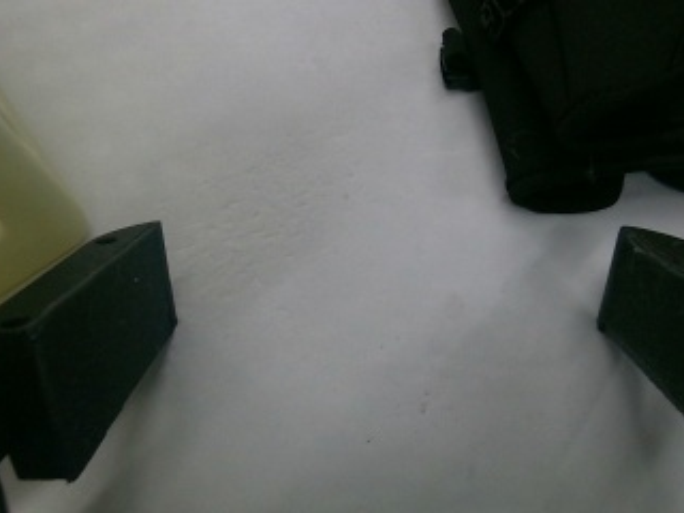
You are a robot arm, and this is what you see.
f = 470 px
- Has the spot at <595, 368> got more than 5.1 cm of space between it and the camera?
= Yes
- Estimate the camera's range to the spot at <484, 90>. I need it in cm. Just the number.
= 11.8
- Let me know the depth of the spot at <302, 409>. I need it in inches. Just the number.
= 3.5
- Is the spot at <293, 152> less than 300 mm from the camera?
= Yes
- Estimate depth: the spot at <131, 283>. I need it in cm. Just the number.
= 7.7
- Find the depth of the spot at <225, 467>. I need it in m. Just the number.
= 0.085
